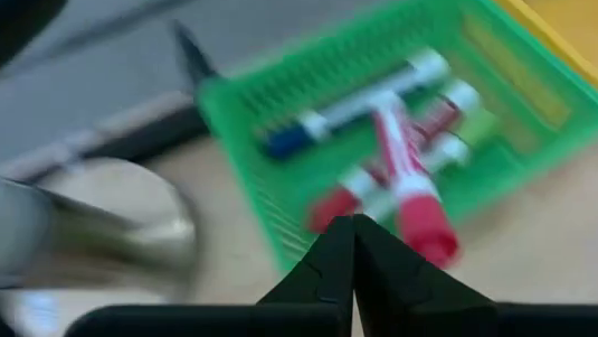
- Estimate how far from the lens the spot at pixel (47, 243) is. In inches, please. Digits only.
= 5.5
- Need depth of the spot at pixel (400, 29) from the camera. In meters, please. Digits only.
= 0.200
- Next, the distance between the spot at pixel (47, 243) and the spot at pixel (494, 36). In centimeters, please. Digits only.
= 22.1
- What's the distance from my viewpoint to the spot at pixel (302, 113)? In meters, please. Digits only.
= 0.210
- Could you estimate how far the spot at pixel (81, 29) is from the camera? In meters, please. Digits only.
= 0.305
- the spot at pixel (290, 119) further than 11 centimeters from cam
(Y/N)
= Y
